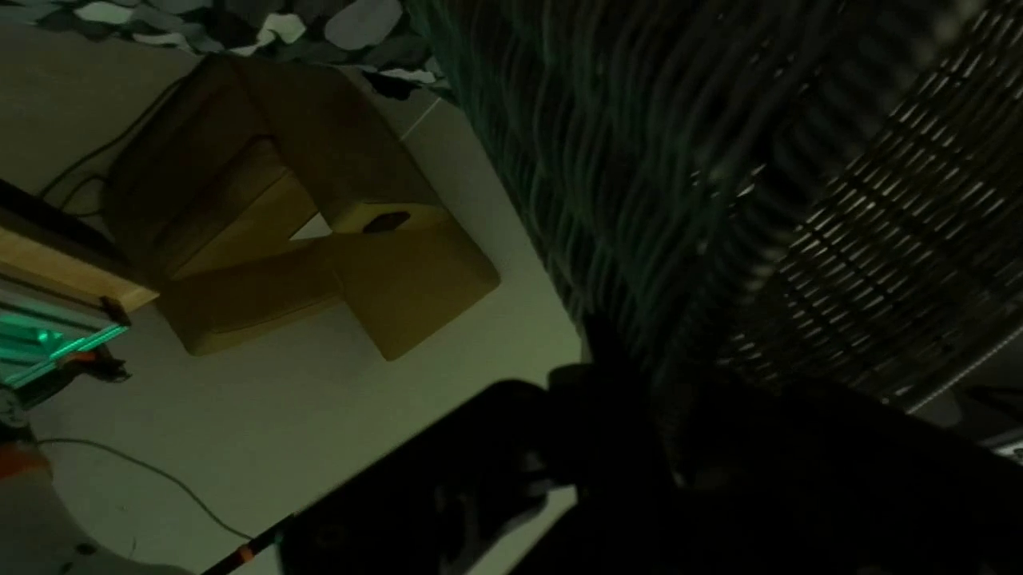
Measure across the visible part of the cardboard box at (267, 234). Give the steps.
Real size ≈ 97.6 cm
Edges: (161, 313), (397, 139)
Apparent size = √((397 - 161)² + (313 - 139)²) = 293 px
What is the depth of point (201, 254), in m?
1.847
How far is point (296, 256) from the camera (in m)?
2.424
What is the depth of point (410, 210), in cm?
189.3
